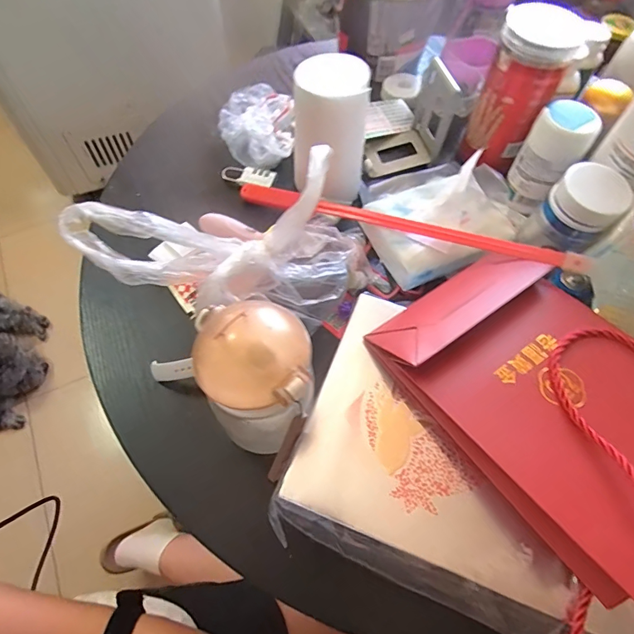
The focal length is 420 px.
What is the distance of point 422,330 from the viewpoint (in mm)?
313

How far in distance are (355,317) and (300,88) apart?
218 millimetres

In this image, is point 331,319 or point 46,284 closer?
point 331,319

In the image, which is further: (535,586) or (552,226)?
(552,226)

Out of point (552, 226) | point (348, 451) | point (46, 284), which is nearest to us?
point (348, 451)

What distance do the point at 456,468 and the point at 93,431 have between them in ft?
3.186

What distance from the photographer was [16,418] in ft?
3.370

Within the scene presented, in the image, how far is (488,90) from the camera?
44.7 cm

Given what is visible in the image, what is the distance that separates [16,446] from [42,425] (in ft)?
0.223

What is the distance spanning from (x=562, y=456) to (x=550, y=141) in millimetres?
296

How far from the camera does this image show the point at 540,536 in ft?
0.877

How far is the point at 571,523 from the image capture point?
25.3 cm

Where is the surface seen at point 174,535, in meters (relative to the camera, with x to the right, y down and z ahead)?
(-0.263, 0.403, 0.776)

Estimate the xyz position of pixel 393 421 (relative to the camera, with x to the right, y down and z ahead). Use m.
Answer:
(0.055, 0.075, 0.302)

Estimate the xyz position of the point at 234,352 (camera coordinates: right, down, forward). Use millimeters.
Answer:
(-49, 21, 250)

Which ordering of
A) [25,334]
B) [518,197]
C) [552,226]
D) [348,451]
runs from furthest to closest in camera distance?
[25,334] → [518,197] → [552,226] → [348,451]

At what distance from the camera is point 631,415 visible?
277mm

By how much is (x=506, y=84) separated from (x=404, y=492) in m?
0.410

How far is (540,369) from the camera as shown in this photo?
295 mm

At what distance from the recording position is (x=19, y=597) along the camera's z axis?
32.1cm

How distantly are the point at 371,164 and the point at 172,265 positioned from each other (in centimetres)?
30.3

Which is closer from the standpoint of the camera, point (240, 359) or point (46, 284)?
point (240, 359)

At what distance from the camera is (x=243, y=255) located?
0.994 feet
